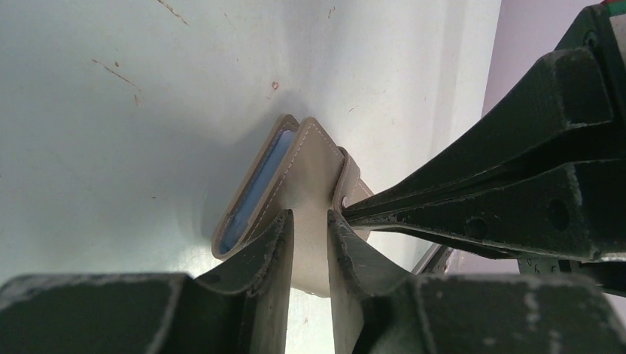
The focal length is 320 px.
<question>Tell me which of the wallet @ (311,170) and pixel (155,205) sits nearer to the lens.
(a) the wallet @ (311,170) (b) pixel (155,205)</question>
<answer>(b)</answer>
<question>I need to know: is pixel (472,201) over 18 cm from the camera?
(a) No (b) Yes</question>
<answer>(a)</answer>
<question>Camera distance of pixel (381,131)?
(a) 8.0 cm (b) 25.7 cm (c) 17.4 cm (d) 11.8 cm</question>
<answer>(b)</answer>
